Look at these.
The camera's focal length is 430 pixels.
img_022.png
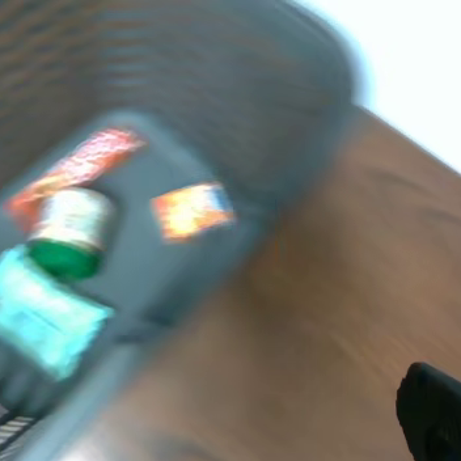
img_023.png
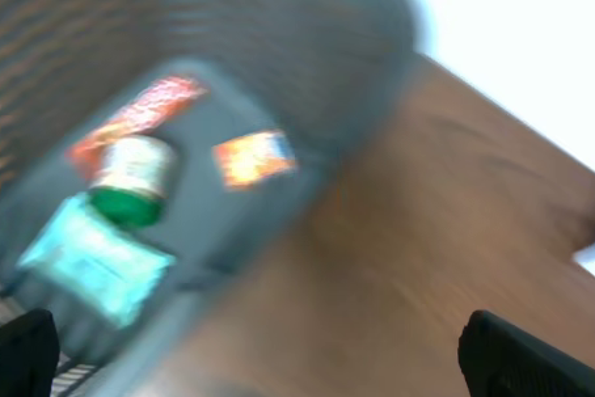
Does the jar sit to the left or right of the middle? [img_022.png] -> Left.
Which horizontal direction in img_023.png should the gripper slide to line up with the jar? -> Left.
